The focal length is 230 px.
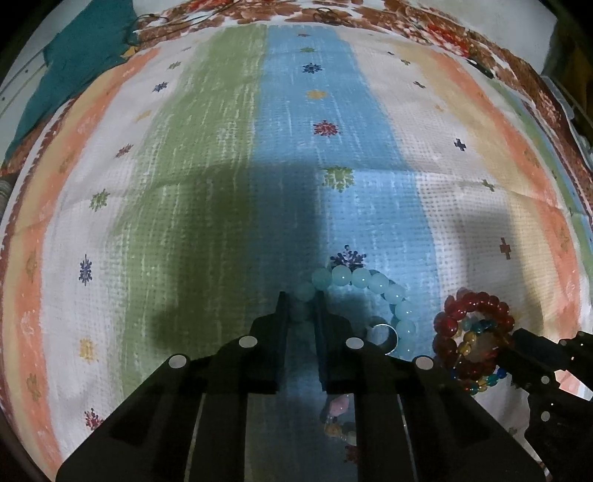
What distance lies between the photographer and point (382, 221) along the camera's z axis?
13.7 centimetres

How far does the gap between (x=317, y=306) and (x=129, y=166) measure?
18.5cm

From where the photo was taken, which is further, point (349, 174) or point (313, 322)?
point (349, 174)

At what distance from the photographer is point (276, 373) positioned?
6.6cm

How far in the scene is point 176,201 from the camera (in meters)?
0.135

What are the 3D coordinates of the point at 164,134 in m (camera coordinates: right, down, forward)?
(-0.121, -0.098, 0.159)

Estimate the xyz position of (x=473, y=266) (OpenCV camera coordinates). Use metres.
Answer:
(0.122, 0.015, 0.127)

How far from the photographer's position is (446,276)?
0.124 meters

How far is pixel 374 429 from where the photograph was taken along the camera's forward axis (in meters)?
0.041

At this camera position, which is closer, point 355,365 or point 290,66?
point 355,365

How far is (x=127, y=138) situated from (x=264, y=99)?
0.468 feet

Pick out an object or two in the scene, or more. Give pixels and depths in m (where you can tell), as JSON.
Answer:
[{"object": "silver ring", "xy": [383, 332]}, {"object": "light blue bead bracelet", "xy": [374, 285]}, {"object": "teal cloth", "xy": [81, 62]}, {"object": "floral patterned fabric", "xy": [426, 26]}, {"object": "striped cloth", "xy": [222, 167], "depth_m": 0.147}]

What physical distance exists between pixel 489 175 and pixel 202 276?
0.855ft

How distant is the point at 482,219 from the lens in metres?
0.139

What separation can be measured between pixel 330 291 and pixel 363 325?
2.7 centimetres

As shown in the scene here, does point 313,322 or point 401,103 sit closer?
point 313,322

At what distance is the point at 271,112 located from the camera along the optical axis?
17.1 centimetres

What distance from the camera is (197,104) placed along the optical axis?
0.574 feet
